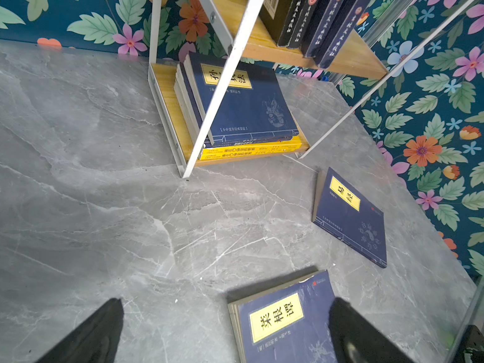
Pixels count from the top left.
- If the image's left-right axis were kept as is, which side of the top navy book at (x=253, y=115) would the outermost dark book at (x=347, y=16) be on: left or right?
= right
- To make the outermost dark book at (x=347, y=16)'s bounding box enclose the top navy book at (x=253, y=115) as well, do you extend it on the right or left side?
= left
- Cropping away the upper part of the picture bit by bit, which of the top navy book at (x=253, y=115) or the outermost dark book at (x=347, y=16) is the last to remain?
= the top navy book
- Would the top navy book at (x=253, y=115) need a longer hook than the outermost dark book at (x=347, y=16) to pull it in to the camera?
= yes
